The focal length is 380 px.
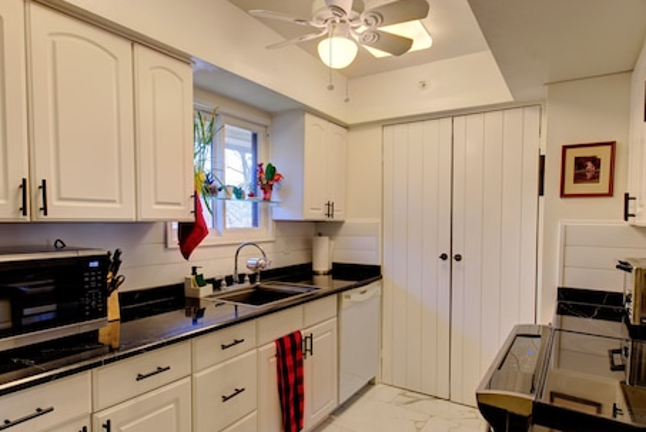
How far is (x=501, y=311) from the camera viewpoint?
2782mm

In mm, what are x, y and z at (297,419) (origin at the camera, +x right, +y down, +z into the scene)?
(-149, 1195, 2260)

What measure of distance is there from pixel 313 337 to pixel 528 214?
172 centimetres

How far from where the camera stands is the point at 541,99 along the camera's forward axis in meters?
2.60

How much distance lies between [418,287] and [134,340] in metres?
2.18

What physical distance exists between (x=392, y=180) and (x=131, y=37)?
2129 millimetres

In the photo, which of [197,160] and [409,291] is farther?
[409,291]

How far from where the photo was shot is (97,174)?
1575 mm

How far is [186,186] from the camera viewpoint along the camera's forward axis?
197 centimetres

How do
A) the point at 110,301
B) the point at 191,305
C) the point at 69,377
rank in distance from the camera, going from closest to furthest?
1. the point at 69,377
2. the point at 110,301
3. the point at 191,305

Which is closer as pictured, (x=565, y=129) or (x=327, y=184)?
(x=565, y=129)

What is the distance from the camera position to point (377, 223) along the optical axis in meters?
3.24

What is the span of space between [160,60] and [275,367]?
1.70 metres

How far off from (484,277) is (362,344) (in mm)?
1048

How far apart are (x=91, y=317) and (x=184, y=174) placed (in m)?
0.78

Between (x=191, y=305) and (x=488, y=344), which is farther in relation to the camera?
(x=488, y=344)

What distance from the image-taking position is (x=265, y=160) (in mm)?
2980

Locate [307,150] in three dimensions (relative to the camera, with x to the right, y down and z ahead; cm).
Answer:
(-12, -49, 287)

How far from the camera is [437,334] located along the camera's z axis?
3.02 meters

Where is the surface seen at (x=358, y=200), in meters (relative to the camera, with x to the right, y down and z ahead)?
(0.31, -0.14, 3.34)

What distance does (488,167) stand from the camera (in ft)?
9.25

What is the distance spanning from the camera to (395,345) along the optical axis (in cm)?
319

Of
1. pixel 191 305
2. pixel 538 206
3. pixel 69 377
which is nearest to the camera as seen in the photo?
pixel 69 377
